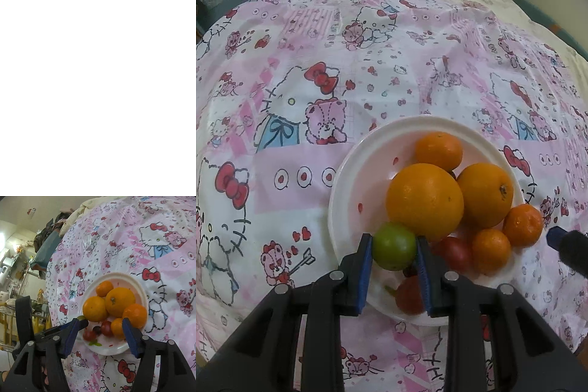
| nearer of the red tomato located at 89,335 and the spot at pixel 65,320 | red tomato located at 89,335 |
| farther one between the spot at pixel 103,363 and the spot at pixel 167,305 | spot at pixel 103,363 |
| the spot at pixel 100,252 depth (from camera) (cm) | 29.6 |
